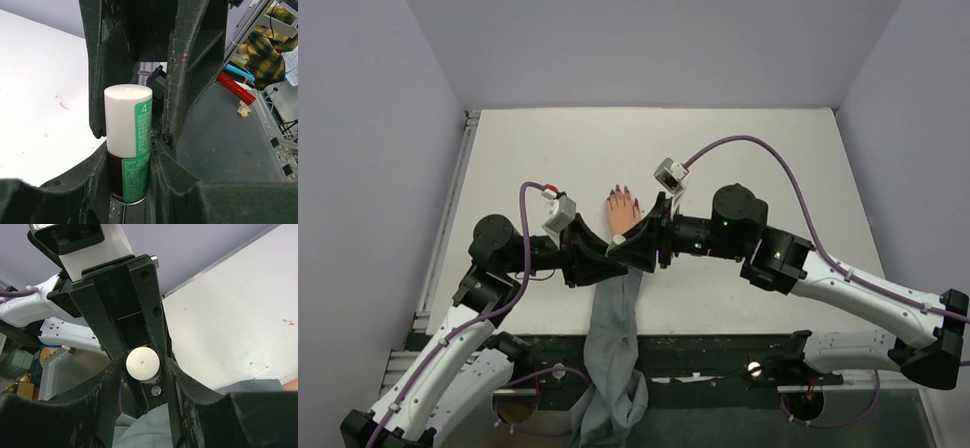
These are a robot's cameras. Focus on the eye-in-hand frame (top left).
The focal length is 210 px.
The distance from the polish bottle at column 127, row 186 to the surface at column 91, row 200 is 3.4 centimetres.
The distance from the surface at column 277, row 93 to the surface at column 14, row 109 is 315.3 centimetres.
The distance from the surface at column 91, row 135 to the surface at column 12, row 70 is 28.0 centimetres.
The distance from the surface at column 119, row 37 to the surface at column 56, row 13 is 73.2 centimetres.
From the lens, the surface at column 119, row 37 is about 12.6 centimetres away.
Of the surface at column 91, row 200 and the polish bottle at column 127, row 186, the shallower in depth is the surface at column 91, row 200.
